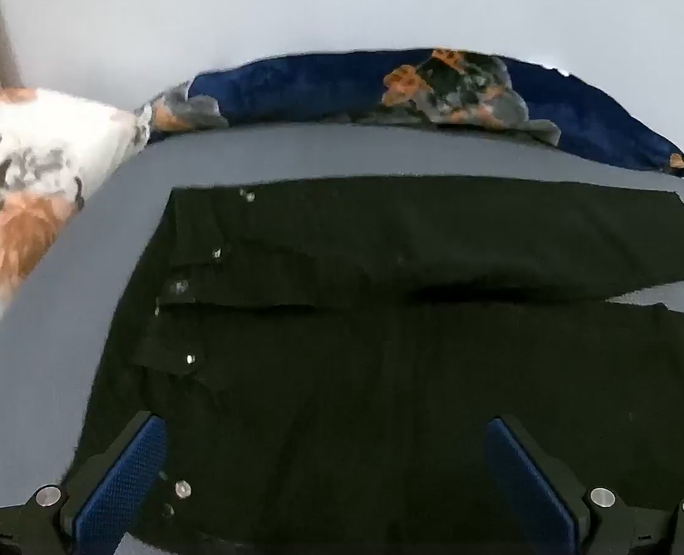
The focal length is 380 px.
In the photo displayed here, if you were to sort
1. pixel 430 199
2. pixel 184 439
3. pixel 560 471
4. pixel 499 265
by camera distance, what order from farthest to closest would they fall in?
1. pixel 430 199
2. pixel 499 265
3. pixel 184 439
4. pixel 560 471

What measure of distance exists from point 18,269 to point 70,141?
0.233 m

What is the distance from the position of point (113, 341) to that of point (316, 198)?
24.9cm

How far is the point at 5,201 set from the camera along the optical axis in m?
0.350

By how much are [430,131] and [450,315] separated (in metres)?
0.368

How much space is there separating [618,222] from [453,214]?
0.233m

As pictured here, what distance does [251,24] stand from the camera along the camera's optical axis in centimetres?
53.4

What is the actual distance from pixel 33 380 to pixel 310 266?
0.917 ft

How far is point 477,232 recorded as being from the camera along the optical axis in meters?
0.348

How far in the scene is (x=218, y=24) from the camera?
533mm

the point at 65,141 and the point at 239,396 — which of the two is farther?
the point at 65,141

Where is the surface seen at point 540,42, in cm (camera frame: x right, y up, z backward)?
(33.7, 40.0, -48.5)

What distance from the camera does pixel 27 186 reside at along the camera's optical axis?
380mm

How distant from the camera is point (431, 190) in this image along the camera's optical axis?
413mm

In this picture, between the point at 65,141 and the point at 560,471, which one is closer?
the point at 560,471

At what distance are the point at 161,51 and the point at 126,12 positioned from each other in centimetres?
12.3

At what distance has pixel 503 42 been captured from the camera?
50.1 cm

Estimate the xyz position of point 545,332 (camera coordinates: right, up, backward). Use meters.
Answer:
(0.164, -0.042, -0.272)

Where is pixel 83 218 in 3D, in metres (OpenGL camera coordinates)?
(-0.348, 0.087, -0.426)

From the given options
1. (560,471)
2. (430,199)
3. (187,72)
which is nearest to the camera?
(560,471)

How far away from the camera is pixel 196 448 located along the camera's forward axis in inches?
8.30

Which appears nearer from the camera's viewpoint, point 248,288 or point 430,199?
point 248,288

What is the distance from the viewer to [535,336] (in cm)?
27.1
